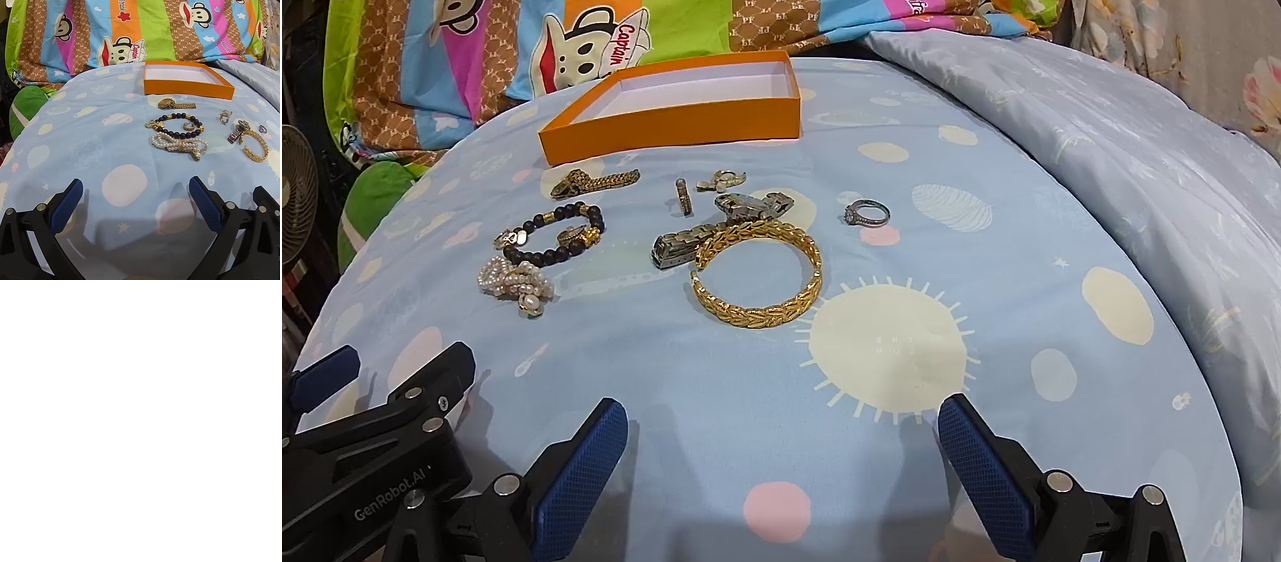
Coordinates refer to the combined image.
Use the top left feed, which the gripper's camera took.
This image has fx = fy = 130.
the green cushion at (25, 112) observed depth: 40.8cm
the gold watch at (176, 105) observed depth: 22.6cm
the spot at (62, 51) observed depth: 48.3cm
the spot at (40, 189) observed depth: 12.3cm
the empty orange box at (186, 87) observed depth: 24.1cm
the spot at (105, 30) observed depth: 42.4cm
